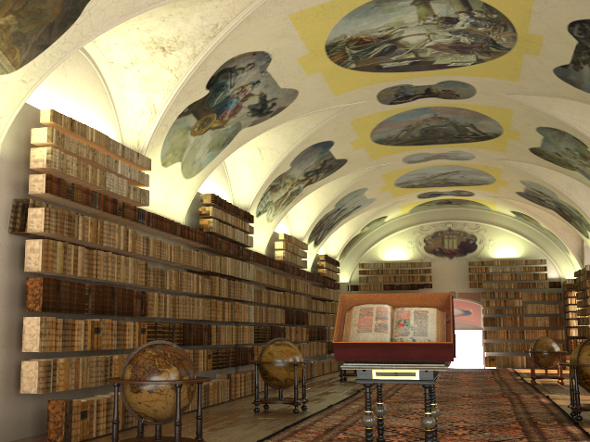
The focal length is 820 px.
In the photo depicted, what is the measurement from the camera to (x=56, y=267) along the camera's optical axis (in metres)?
11.8

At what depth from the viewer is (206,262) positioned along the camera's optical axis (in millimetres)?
18742

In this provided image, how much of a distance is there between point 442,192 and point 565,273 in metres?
7.50

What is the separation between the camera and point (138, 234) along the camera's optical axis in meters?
14.9

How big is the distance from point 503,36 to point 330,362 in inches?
731

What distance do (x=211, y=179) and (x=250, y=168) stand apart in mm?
1690

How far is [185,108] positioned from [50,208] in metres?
5.03

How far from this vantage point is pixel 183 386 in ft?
32.0

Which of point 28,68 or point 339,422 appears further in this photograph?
point 339,422

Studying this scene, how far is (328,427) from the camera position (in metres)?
13.4

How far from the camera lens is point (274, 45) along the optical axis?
15823 mm

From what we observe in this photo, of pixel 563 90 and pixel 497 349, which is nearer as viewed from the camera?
pixel 563 90

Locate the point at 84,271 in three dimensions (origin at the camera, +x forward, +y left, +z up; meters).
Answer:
(12.70, 3.28, -0.78)

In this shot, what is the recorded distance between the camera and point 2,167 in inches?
457

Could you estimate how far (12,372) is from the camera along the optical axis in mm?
11740

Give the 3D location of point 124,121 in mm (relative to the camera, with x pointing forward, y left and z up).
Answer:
(15745, 3305, 1928)

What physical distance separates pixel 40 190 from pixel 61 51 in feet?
6.72

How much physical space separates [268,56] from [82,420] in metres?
8.05

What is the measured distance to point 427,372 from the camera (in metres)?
8.91

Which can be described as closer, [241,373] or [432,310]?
[432,310]

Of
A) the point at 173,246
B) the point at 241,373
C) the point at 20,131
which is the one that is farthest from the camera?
the point at 241,373

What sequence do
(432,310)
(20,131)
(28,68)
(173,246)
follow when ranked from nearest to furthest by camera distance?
(432,310) → (28,68) → (20,131) → (173,246)

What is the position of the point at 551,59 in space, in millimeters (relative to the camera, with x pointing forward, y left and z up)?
(17015, -5203, 3290)
